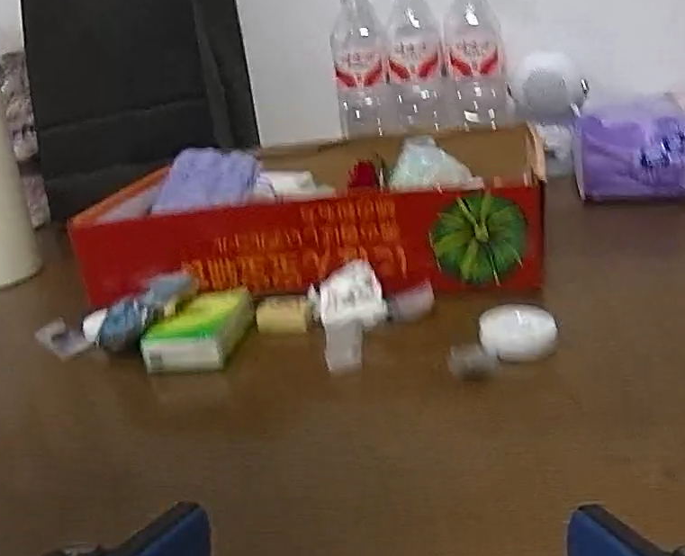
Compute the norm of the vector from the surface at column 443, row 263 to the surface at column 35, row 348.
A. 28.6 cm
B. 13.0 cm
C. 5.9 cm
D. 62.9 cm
A
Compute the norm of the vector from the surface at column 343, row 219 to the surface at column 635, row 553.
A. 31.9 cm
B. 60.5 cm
A
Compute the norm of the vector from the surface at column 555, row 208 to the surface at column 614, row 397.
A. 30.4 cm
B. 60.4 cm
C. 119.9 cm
A
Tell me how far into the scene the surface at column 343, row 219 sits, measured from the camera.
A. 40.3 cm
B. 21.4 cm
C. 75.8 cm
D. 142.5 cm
A
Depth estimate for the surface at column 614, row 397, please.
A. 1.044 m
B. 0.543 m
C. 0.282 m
C
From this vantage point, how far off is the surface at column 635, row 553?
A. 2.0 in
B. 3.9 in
B
